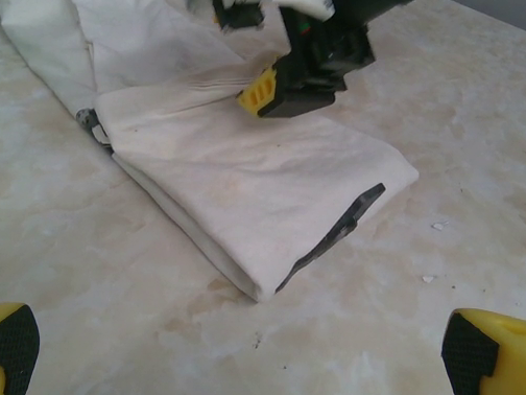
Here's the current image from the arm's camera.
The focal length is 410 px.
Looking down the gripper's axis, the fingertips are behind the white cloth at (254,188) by 0.180m.
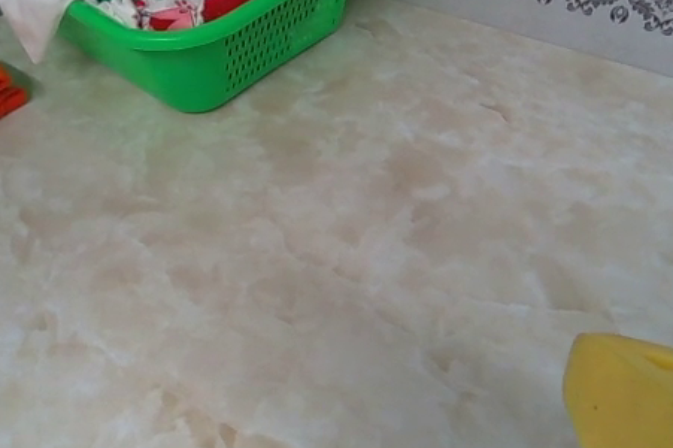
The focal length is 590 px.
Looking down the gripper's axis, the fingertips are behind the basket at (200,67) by 0.342m.
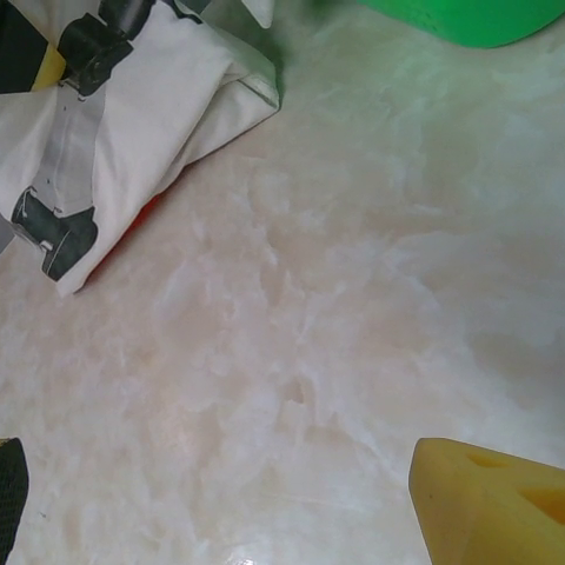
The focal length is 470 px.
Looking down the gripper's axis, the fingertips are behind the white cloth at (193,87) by 0.266m.
